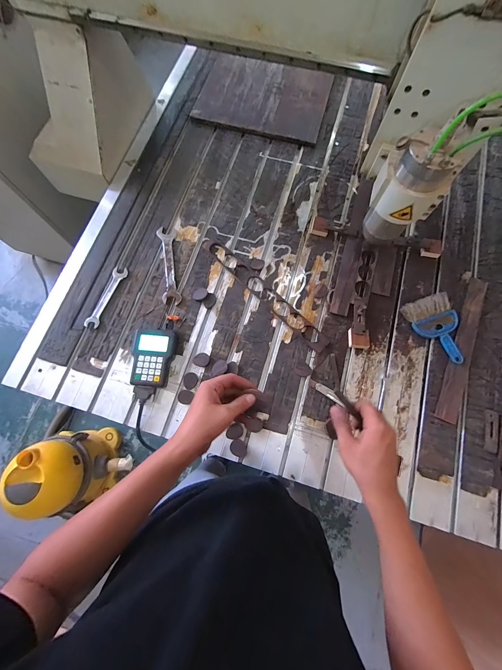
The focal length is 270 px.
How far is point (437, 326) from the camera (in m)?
0.718
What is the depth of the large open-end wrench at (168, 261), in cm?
79.4
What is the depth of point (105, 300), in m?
0.759
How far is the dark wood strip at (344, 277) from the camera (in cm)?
77.5
